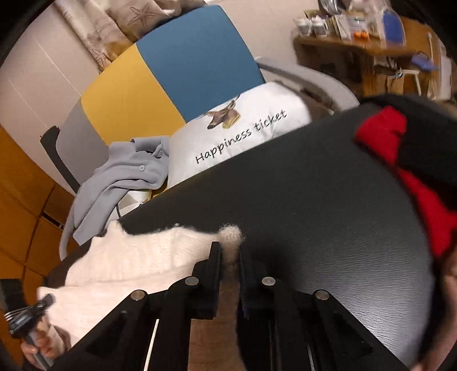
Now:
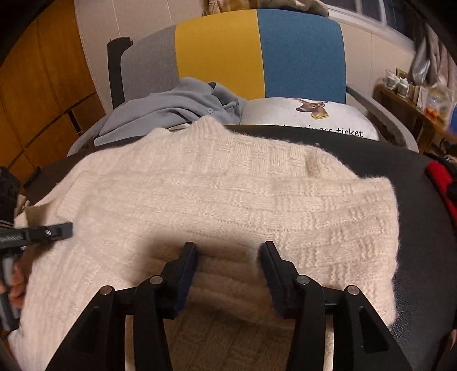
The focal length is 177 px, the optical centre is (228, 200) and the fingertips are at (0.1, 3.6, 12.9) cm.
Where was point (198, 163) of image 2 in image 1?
[116, 270]
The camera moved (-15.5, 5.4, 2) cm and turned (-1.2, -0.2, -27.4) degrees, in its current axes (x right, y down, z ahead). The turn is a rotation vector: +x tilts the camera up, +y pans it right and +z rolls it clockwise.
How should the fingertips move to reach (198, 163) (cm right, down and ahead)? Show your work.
Match in image 1: (116, 270)
Lens distortion: too large to triangulate
Estimated depth ~ 18.2 cm
Right of the camera = (x - centre x) * depth / focal length = (198 - 228) * 18.2 / 177 = -3.1 cm
Down from the camera = (y - centre y) * depth / focal length = (163 - 200) * 18.2 / 177 = -3.8 cm
Offset = (right, down, depth) - fingertips = (-3.1, -3.8, 18.2) - (0.1, 3.6, 12.9) = (-3.2, -7.4, 5.3) cm
Between the fingers? no
